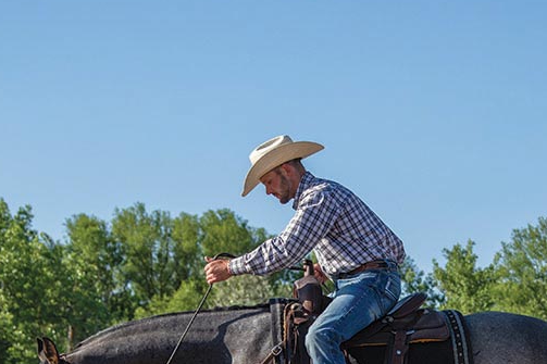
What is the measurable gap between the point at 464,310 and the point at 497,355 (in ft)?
170

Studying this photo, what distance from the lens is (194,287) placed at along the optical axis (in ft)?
226

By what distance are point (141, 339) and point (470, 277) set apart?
5373 centimetres

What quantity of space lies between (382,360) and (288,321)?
59cm

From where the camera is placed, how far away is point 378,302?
5988 mm

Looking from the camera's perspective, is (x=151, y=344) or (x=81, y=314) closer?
(x=151, y=344)

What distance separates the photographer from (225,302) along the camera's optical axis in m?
40.6

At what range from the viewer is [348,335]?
19.0ft

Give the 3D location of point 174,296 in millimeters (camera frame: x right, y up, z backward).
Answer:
(-6966, -8041, -72391)

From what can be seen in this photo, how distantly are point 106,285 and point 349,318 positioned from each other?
73244 millimetres

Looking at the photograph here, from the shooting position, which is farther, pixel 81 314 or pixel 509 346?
pixel 81 314

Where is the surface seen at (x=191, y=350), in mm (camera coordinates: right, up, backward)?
(-497, -1028, -6247)

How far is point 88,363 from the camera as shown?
6325 millimetres

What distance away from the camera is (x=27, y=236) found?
51.1 metres

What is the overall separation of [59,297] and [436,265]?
2358 cm

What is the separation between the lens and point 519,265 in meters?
55.4

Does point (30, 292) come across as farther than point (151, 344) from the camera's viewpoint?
Yes

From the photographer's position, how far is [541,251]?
54367 millimetres

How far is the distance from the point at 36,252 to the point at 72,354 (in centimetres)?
4285

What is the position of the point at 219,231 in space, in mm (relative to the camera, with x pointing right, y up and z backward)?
(-4007, -3709, -76248)

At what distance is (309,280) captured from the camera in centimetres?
609
